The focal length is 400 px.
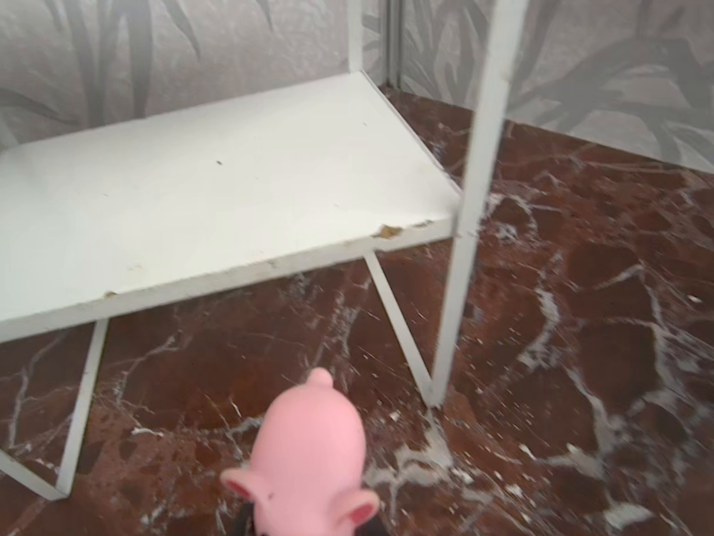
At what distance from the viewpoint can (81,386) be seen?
1.051ft

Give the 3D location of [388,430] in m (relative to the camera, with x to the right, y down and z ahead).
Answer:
(0.022, 0.113, 0.291)

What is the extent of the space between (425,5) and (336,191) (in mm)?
635

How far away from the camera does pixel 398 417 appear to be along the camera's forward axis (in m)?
0.298

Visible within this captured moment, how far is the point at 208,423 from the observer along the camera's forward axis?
297 mm

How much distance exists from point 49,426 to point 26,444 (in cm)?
2.0

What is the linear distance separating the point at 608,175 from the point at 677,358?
24.5 centimetres

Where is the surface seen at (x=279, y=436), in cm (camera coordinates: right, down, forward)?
(-1.8, 3.7, 8.8)

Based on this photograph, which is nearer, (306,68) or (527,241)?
(527,241)

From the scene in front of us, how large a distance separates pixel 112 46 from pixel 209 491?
0.473m

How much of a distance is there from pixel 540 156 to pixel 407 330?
32.5 centimetres

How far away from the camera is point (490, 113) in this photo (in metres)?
0.165

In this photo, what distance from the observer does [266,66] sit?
619 millimetres

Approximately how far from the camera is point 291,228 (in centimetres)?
19.4

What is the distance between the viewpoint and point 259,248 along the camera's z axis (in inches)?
7.26

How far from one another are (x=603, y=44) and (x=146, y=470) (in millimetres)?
696

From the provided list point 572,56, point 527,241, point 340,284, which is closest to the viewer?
point 340,284

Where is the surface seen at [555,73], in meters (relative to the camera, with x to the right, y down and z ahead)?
(0.279, -0.258, 0.634)

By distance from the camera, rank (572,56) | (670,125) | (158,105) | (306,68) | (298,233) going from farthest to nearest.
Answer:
(306,68) → (572,56) → (670,125) → (158,105) → (298,233)

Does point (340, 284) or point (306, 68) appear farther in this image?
point (306, 68)

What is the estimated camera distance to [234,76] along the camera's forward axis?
22.99 inches

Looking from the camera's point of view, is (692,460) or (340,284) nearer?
(692,460)

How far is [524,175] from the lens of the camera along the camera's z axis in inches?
20.43
